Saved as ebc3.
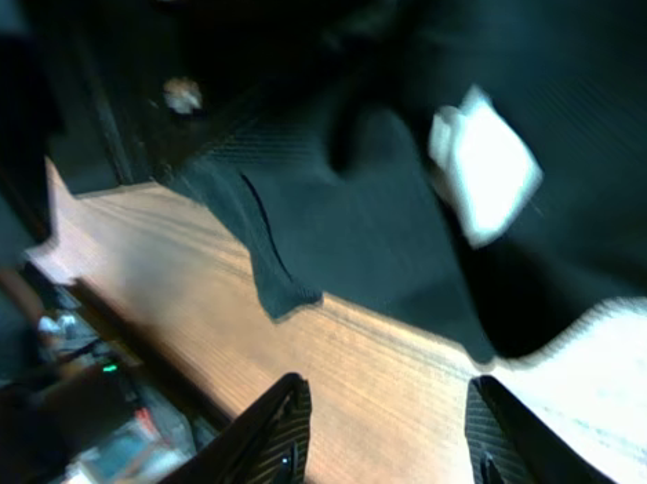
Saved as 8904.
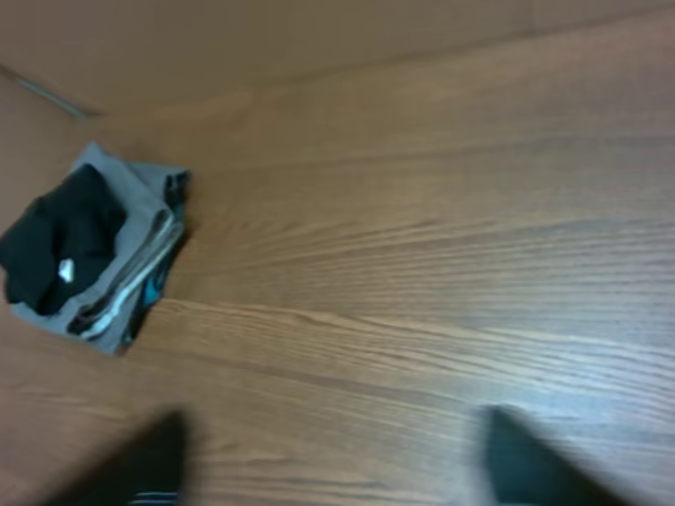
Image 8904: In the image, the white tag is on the left.
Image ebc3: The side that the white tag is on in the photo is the right.
